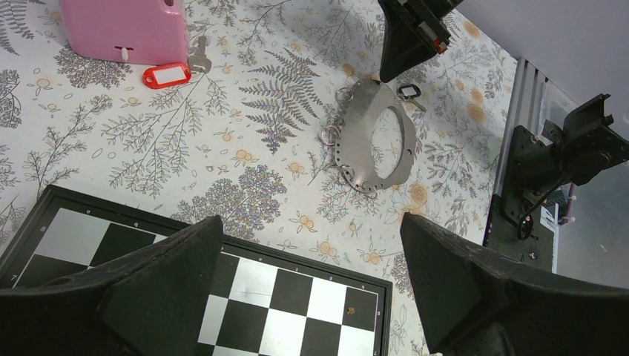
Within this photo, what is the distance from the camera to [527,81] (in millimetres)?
642

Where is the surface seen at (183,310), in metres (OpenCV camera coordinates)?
(-0.044, 0.043, 0.105)

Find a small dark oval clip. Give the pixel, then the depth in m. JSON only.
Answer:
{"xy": [407, 91], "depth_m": 0.482}

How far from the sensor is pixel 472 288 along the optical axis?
8.3 cm

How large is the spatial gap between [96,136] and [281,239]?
19.7 cm

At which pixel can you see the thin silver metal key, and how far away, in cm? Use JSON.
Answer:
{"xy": [199, 55], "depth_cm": 36.3}

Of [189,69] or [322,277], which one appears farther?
[189,69]

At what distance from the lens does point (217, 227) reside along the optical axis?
0.142 m

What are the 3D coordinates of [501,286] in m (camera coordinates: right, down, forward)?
(0.041, 0.023, 0.070)

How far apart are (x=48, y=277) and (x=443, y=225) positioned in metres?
0.404

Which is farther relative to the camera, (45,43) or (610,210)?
(610,210)

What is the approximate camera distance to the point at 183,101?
13.22 inches

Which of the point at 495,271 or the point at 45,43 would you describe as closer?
the point at 495,271

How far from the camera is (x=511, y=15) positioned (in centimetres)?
62.8

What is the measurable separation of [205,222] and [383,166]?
0.314 meters

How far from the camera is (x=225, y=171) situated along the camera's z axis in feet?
1.067

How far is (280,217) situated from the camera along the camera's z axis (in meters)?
0.331

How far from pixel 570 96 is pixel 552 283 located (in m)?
0.828

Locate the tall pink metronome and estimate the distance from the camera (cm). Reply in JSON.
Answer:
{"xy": [122, 26], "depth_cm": 29.1}

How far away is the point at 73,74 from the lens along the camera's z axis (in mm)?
301
